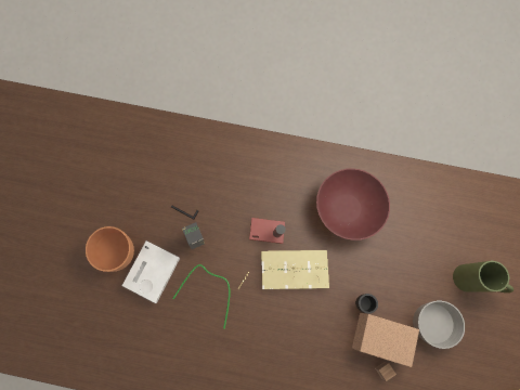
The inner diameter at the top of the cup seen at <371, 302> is 1.5 in.
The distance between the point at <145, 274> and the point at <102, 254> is 5.0 in.
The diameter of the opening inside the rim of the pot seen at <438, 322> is 4.1 in.
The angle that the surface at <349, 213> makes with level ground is 0°.
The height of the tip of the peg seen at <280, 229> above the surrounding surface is 2.6 in.
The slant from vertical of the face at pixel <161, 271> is 90°.
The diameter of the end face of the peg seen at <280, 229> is 0.9 in.
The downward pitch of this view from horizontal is 76°.
